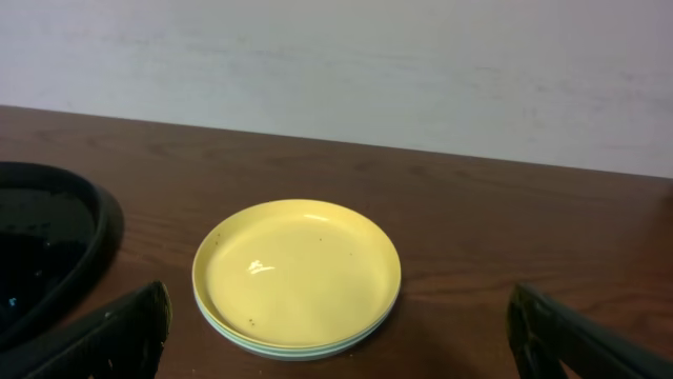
Which one is less deep in the scene, point (528, 50) or point (244, 123)? -> Point (528, 50).
How far is point (196, 215) from point (151, 263)? A rough figure will do. -> 84 mm.
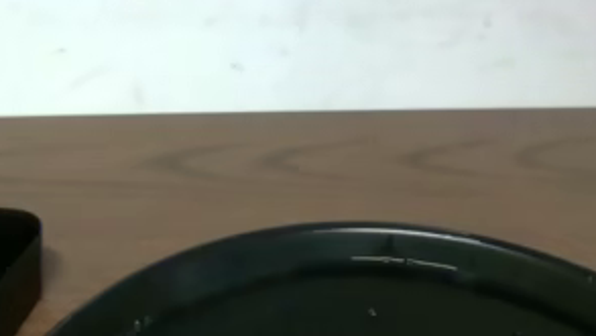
How far is point (493, 222) from point (277, 180)? A rough figure will do. -> 155 mm.
